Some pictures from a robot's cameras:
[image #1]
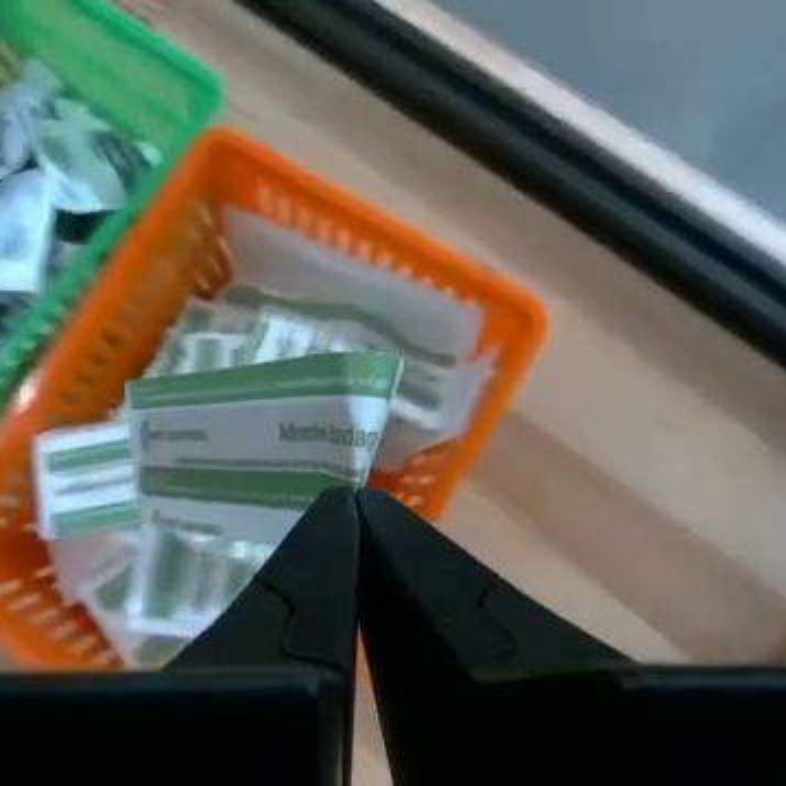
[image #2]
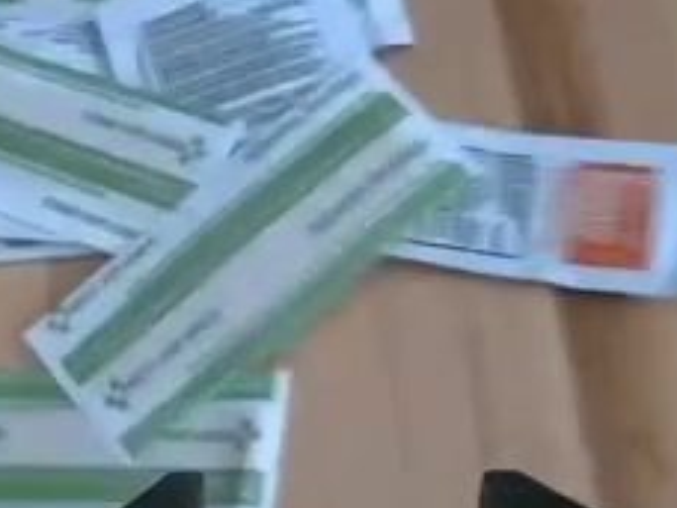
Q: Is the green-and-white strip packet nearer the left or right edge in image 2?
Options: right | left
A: left
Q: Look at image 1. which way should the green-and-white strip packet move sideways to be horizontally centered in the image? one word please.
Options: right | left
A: right
